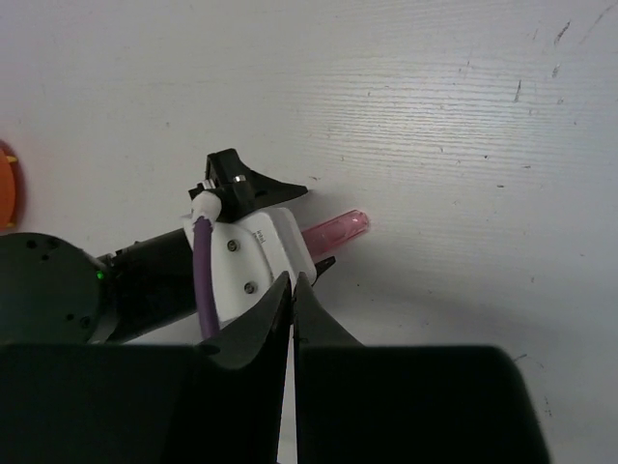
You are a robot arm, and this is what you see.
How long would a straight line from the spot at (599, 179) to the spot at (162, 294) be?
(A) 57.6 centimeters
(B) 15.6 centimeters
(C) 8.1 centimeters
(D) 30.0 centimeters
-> (D)
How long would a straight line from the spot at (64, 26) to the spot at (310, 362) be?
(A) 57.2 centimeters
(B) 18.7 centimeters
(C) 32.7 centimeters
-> (A)
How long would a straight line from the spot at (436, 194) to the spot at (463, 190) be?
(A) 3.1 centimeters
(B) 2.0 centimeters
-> (B)
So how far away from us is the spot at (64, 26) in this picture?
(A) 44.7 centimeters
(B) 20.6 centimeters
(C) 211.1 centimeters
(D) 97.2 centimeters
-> (A)
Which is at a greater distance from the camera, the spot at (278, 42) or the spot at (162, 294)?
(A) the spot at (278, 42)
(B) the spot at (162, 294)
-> (A)
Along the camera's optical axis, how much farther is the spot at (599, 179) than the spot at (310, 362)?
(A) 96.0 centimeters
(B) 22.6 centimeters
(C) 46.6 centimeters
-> (B)
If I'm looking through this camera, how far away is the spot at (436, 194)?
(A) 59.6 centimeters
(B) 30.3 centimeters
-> (B)
